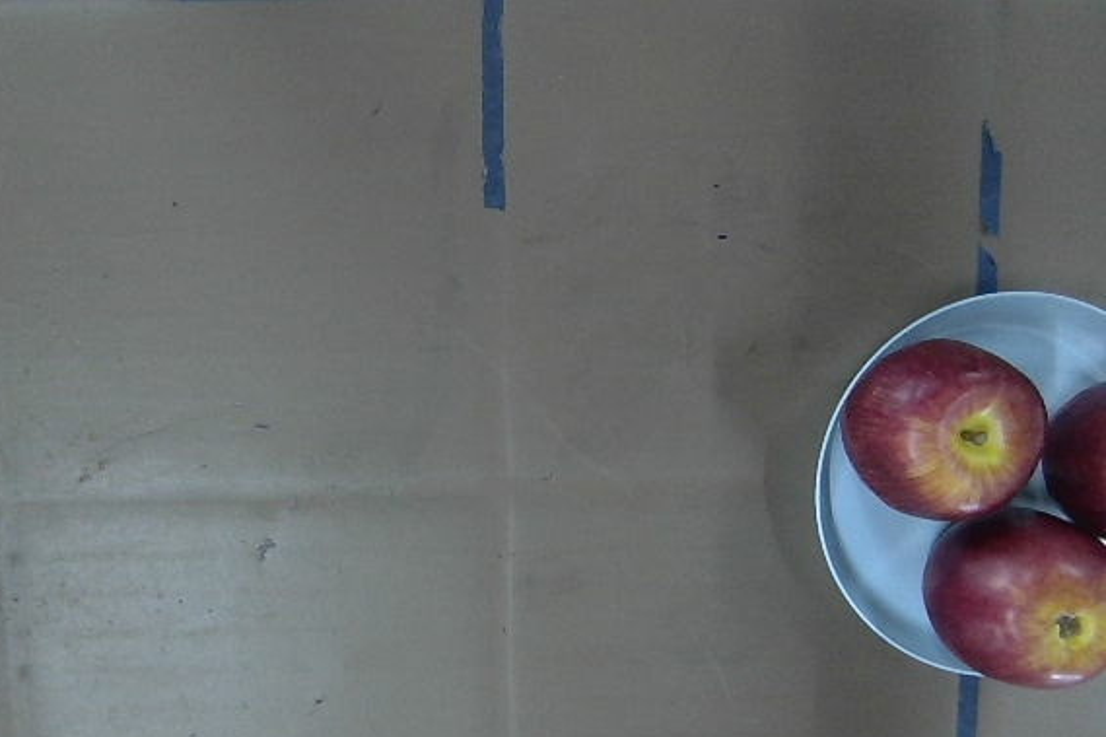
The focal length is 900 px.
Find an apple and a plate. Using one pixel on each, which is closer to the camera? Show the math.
Apple: pixel (943, 421), depth ≈ 37.1 cm
Plate: pixel (1052, 337), depth ≈ 42.5 cm
Depths: 37.1 < 42.5
Answer: apple
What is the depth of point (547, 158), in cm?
42.6
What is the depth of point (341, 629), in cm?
45.2
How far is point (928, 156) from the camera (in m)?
0.424
